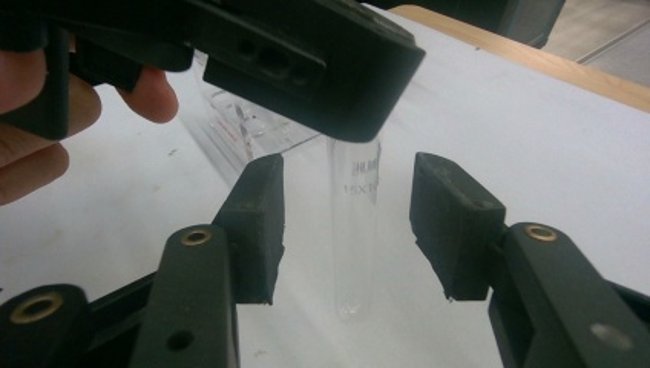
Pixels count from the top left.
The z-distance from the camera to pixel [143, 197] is 24.5 cm.
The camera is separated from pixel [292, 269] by 20.4 cm.
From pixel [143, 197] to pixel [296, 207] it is 11.4 cm.
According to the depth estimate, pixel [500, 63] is 37.6 cm from the camera.
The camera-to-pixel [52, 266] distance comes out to 20.7 cm.
